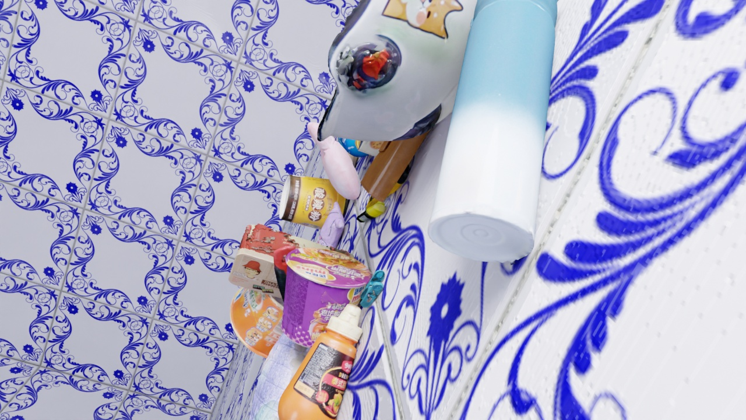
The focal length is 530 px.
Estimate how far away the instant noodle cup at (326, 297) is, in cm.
67.7
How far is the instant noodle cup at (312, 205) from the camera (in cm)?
108.9
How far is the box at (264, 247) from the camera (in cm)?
78.2
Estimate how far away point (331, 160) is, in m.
0.947
